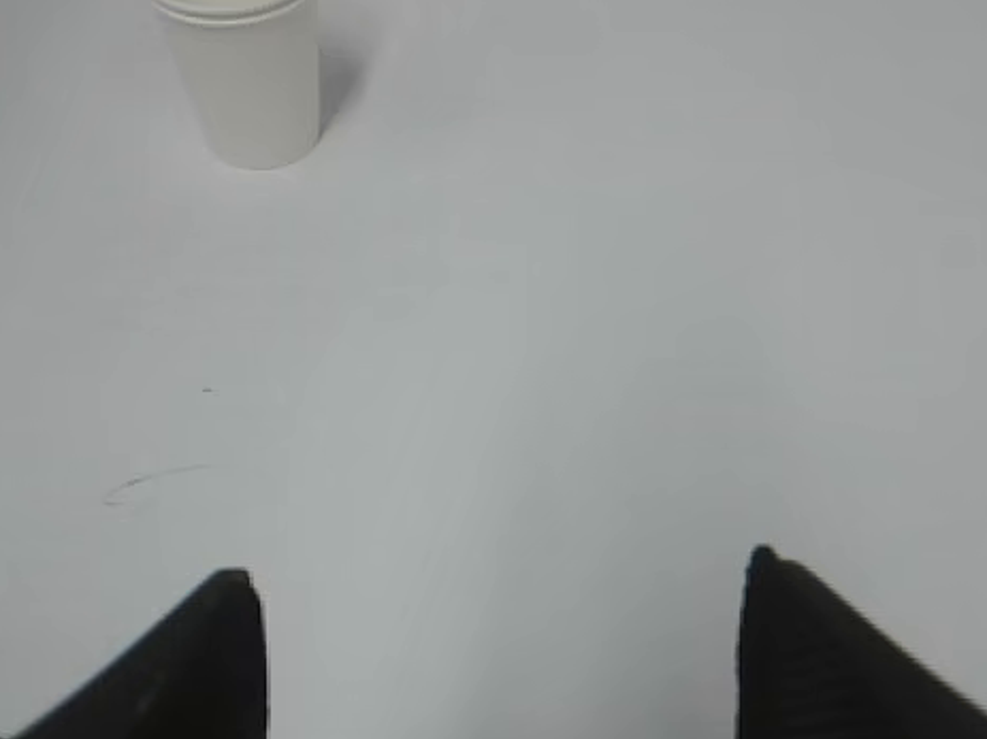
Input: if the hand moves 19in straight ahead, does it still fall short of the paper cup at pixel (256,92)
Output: no
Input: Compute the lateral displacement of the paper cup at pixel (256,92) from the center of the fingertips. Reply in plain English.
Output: The left/right displacement of the paper cup at pixel (256,92) relative to the tool tip is 3.8in left.
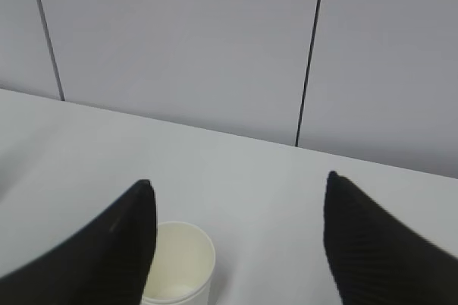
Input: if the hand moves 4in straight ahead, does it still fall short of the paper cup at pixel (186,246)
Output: yes
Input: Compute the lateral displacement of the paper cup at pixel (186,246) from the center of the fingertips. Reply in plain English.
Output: The left/right displacement of the paper cup at pixel (186,246) relative to the tool tip is 2.0in left.
